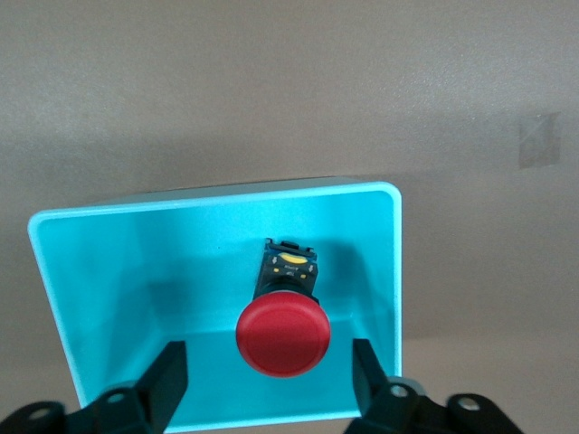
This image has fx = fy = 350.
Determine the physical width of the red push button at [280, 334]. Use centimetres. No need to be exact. 4
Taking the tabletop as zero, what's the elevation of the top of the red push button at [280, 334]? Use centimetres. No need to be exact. 8
